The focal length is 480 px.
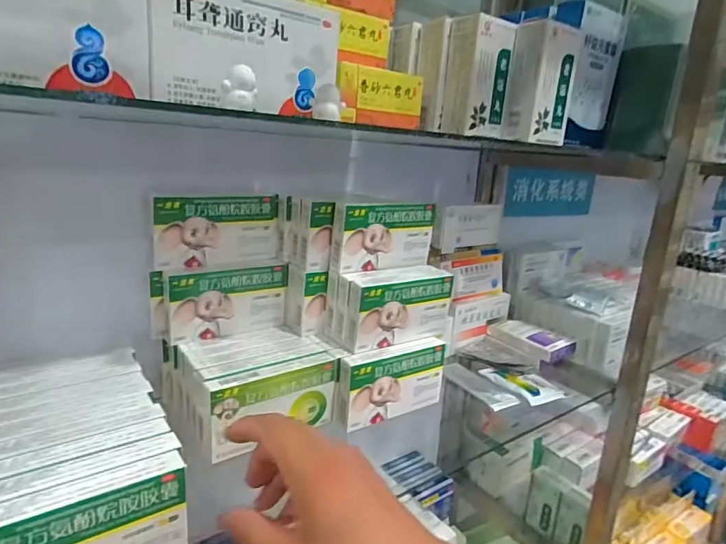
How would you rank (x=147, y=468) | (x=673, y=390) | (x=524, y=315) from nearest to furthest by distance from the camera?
(x=147, y=468)
(x=524, y=315)
(x=673, y=390)

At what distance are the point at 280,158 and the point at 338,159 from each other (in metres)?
0.081

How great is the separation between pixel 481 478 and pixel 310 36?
2.565ft

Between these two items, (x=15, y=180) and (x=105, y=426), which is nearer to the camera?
(x=105, y=426)

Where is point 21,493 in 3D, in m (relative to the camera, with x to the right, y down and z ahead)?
(-0.201, 0.131, 0.284)

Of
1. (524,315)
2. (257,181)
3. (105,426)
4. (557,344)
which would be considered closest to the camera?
(105,426)

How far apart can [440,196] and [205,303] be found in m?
0.401

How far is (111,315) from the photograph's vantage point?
1.604 feet

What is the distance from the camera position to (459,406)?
2.871 ft

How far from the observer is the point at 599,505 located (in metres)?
0.665

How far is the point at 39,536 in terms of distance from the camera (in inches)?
10.73

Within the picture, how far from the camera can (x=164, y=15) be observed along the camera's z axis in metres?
0.342

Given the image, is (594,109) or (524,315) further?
(524,315)

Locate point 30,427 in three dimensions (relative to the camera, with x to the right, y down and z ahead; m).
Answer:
(-0.239, 0.112, 0.346)

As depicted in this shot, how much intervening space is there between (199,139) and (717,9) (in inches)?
21.67

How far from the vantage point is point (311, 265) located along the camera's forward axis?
518 millimetres

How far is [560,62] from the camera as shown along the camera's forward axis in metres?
0.506

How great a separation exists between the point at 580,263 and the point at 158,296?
786 mm

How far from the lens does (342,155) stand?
60.6 centimetres

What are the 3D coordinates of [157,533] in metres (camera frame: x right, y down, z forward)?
(-0.134, 0.171, 0.313)

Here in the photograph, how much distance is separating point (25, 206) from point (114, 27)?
19.8cm

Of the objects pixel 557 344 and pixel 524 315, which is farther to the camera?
pixel 524 315

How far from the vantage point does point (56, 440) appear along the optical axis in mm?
332
